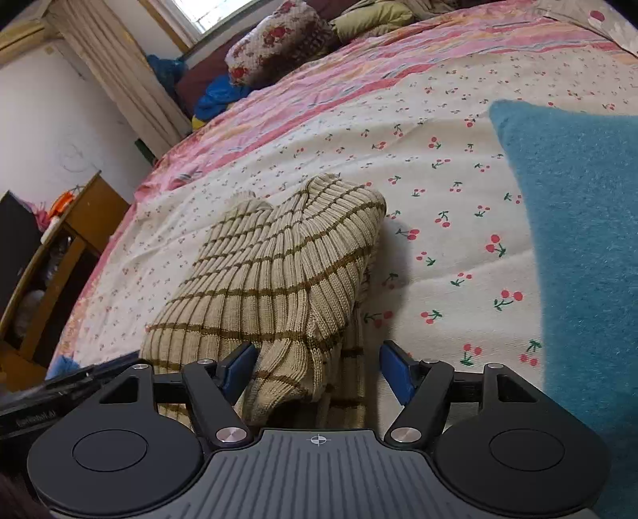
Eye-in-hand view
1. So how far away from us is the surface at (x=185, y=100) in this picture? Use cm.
180.9
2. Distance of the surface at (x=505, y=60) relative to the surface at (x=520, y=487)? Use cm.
53.3
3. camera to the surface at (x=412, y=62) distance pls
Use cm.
41.9
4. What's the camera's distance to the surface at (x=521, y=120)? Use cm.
14.9
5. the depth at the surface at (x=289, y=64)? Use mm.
1266
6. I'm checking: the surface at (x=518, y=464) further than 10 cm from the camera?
Nope.
